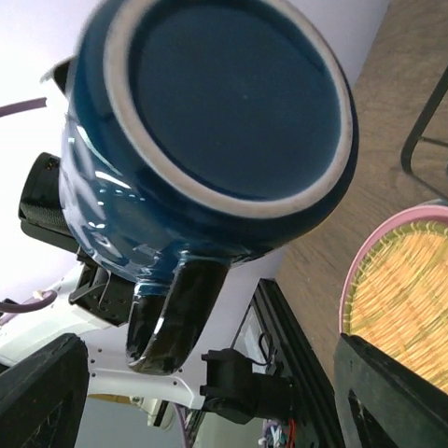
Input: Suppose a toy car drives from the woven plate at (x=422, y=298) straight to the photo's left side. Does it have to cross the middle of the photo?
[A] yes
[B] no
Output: [A]
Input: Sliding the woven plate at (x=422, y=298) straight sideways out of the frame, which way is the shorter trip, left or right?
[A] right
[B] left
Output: [A]
